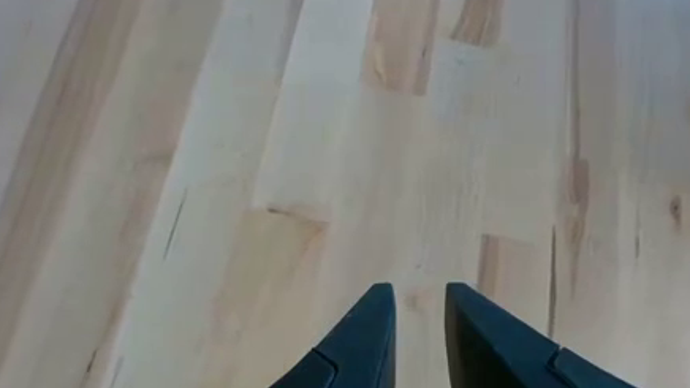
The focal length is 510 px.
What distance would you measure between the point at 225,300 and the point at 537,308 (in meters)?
0.169

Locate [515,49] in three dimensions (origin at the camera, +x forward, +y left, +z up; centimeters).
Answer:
(34.1, -11.4, 9.6)

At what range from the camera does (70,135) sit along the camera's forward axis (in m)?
0.284

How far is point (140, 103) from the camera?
296 millimetres

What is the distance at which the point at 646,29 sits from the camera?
36.2cm

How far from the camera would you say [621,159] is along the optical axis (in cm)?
32.0

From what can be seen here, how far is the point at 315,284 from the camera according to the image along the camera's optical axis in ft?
0.886

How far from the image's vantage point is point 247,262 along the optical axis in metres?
0.270

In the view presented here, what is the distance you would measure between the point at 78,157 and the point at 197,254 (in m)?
0.082

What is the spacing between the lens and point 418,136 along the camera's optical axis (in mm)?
309

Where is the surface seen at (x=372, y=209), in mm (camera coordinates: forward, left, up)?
(289, -16, -9)

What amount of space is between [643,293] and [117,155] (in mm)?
306

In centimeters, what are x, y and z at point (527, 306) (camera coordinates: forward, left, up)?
(27.8, -10.2, -6.3)

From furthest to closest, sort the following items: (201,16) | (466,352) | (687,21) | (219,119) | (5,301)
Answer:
(687,21) → (201,16) → (219,119) → (5,301) → (466,352)

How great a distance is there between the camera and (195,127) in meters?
0.295

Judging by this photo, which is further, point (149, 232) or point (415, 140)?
point (415, 140)

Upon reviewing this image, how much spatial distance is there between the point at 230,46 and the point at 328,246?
0.441 ft

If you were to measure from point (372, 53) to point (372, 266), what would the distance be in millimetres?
136

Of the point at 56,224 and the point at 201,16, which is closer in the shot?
the point at 56,224

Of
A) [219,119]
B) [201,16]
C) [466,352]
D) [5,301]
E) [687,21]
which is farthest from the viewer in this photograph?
[687,21]

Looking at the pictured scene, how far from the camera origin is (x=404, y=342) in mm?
264

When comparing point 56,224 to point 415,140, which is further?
point 415,140

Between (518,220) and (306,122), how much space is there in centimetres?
13.6
